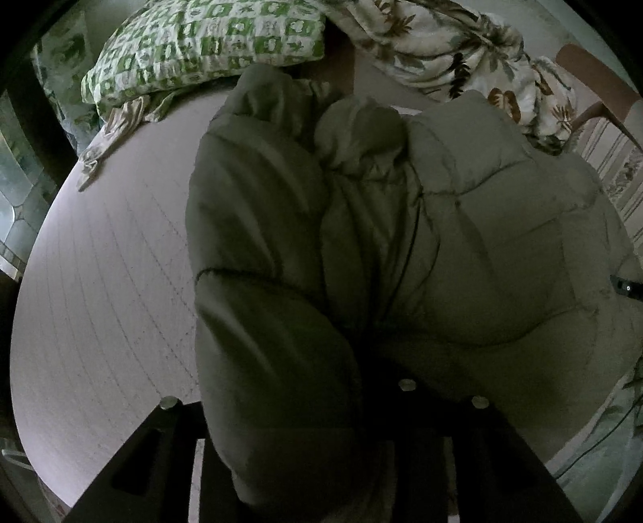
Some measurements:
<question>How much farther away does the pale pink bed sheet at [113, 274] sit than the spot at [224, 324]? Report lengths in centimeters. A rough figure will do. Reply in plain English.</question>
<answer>By about 12 cm.</answer>
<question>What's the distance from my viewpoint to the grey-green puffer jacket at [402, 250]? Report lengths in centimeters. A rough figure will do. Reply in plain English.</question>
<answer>I'd estimate 12 cm.</answer>
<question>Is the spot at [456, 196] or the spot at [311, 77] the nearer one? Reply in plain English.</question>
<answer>I'd say the spot at [456, 196].</answer>
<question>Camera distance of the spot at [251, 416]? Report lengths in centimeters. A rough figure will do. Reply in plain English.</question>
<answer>It's about 5 cm away.</answer>
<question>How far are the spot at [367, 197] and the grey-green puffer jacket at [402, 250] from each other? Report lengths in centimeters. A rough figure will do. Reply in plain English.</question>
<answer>Around 3 cm, point to point.</answer>
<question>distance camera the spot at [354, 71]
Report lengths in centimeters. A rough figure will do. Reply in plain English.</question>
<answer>36 cm from the camera.</answer>
